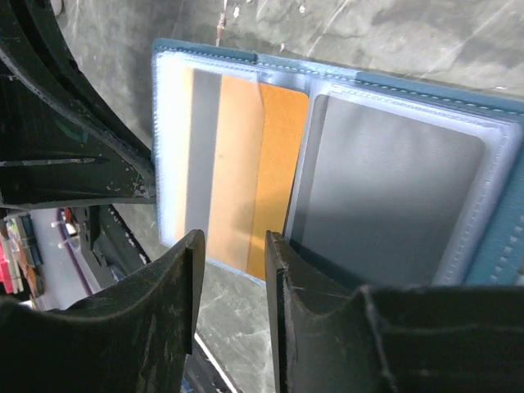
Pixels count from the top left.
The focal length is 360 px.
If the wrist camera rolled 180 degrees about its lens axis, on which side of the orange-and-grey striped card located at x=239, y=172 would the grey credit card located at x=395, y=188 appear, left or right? left
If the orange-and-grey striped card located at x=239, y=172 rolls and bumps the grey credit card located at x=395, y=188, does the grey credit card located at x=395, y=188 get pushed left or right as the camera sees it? right
